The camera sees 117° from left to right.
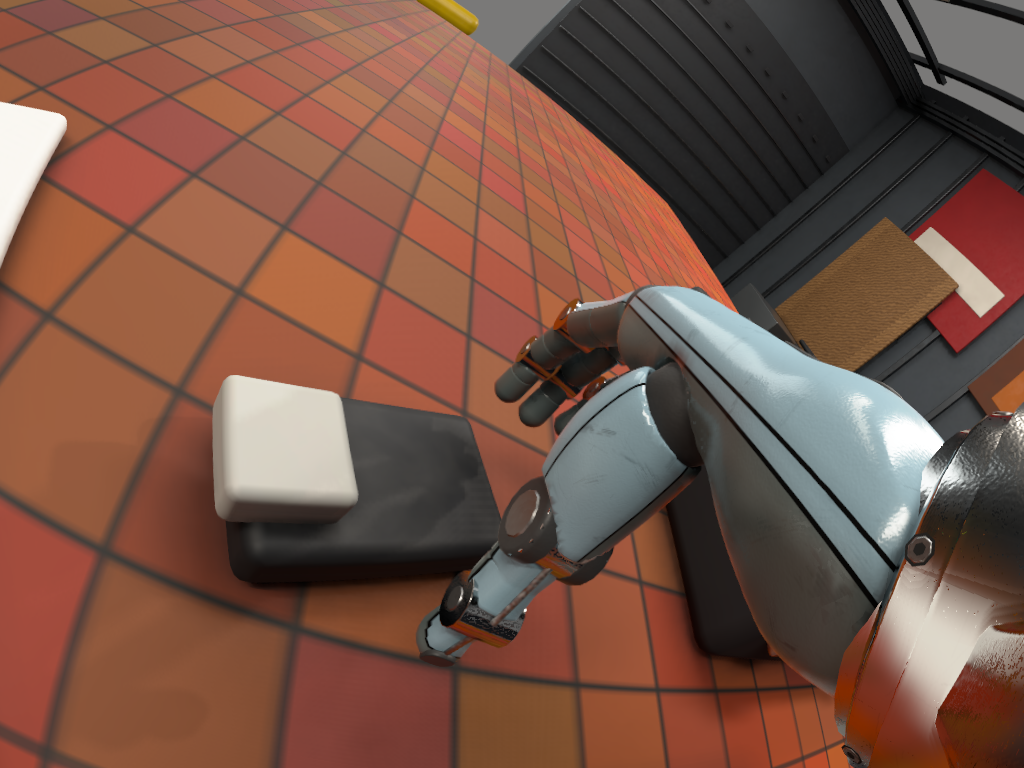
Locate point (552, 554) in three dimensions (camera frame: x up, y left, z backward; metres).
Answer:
(-0.042, -0.010, -0.117)

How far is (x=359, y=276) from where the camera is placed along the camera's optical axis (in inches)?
13.15

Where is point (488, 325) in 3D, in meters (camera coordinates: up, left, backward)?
(0.048, 0.019, -0.411)

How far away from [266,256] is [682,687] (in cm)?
40.5

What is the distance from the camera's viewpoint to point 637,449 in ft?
0.340

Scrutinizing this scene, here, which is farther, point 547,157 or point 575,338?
point 547,157

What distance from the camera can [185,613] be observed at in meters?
0.144

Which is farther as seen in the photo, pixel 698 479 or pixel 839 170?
pixel 839 170

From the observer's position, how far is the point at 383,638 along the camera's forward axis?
0.194 meters

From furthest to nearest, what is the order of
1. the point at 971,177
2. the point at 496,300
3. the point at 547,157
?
the point at 971,177 > the point at 547,157 > the point at 496,300

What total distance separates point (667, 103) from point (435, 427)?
5070 mm

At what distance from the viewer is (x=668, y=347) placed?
0.112 metres

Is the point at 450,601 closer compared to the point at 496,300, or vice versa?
the point at 450,601

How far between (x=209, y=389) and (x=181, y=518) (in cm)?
6.7

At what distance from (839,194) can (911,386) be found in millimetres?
2468

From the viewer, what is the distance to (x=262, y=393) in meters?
0.165

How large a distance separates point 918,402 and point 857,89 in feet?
11.575

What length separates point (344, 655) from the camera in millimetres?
177

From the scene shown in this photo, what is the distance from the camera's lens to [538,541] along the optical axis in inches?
4.52

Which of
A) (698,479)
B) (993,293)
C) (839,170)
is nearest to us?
(698,479)

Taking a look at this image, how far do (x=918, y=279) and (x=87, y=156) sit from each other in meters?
4.748

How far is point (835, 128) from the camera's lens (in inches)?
165.68

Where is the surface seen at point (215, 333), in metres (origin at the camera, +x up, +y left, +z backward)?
(0.026, 0.152, -0.225)
